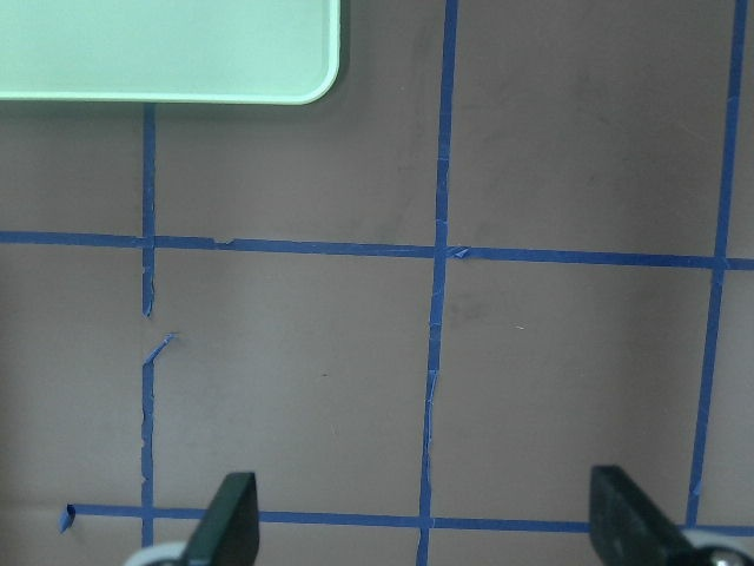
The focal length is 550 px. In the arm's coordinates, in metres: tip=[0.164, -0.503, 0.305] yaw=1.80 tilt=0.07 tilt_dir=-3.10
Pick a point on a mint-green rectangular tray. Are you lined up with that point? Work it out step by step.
Mint-green rectangular tray: pixel (257, 52)
Going straight down, the gripper lands at: (392, 341)
Error right in the picture ≈ -0.103 m
Error up in the picture ≈ 0.239 m
Picture right, in the arm's axes = (cos(yaw), sin(yaw)) = (cos(1.80), sin(1.80)) = (-0.227, 0.974)
Picture up, in the arm's axes = (-sin(yaw), cos(yaw)) = (-0.974, -0.227)
Move = error right · picture right + error up · picture up = -0.103 · (-0.227, 0.974) + 0.239 · (-0.974, -0.227) = (-0.209, -0.155) m
Goal = tip + move = (0.164, -0.503) + (-0.209, -0.155) = (-0.045, -0.658) m
Length of the move = √((-0.209)² + (-0.155)²) = 0.260 m
Lined up (within 0.02 m)? 0.260 ≥ 0.02, so no
